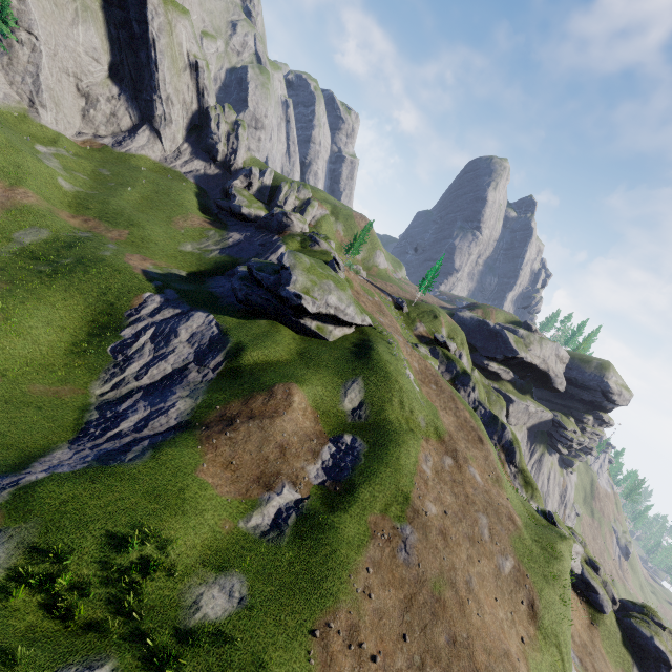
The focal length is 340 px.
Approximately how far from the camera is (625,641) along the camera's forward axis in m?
33.6

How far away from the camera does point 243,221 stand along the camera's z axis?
61312 mm

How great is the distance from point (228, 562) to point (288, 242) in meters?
43.6

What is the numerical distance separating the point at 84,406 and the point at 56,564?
14.2 metres

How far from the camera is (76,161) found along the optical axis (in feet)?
171

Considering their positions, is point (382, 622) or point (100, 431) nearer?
point (382, 622)

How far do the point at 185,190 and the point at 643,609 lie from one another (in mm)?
84573

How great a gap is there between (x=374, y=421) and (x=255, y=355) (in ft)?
39.9

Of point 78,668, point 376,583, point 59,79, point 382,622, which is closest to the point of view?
point 78,668

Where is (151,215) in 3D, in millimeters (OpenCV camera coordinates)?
(-28039, -18293, 51125)

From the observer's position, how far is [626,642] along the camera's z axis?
33.6 meters

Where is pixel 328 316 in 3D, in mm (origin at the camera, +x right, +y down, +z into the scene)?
(-858, -2117, 36625)

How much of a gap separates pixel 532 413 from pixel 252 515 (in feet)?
224

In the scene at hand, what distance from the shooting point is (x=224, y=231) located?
56562mm

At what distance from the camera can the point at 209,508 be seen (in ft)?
58.1

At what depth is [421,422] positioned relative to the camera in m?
31.6

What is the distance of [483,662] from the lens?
16.0 meters

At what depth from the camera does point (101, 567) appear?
13.6 m

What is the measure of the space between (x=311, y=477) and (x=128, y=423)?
13225mm

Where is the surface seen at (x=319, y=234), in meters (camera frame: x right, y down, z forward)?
(-2.75, -17.11, 56.75)

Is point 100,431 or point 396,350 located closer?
point 100,431

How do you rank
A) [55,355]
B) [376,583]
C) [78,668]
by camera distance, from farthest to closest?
[55,355] → [376,583] → [78,668]

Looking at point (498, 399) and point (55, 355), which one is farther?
point (498, 399)
